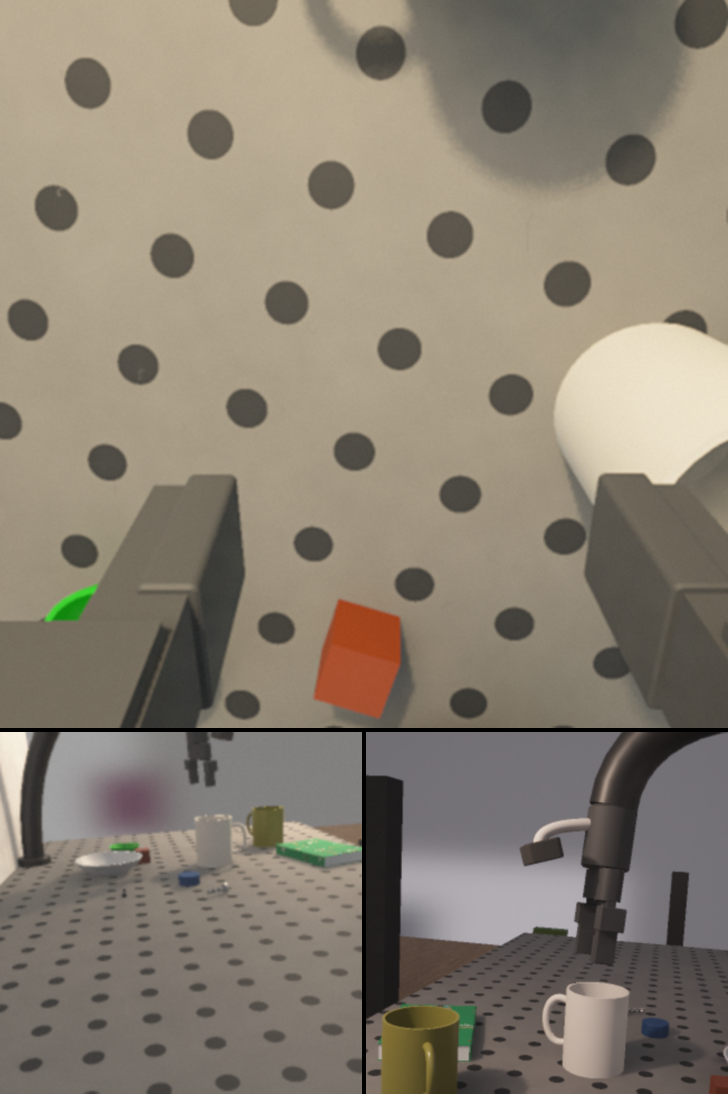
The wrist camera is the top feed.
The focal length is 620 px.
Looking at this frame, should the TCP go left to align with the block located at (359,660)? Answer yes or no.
yes
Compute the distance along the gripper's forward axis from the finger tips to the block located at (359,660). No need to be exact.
0.13 m
